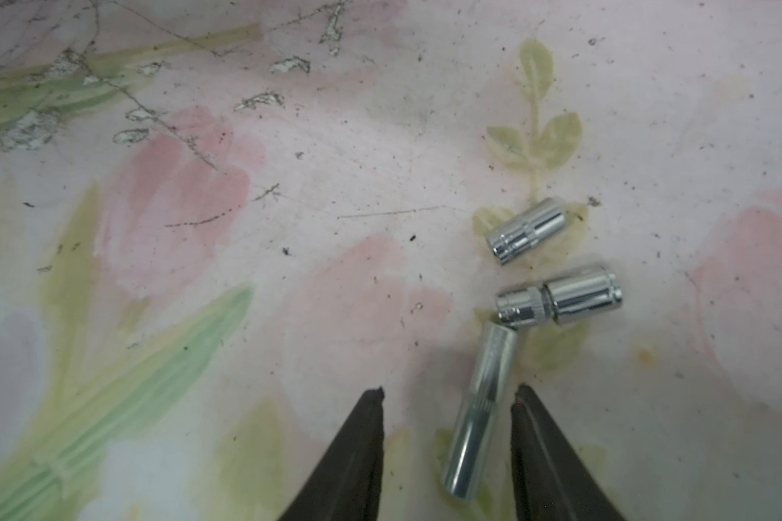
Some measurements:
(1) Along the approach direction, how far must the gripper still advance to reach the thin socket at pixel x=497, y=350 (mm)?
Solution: 17 millimeters
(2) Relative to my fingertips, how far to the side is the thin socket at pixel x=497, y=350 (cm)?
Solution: right 1.6 centimeters
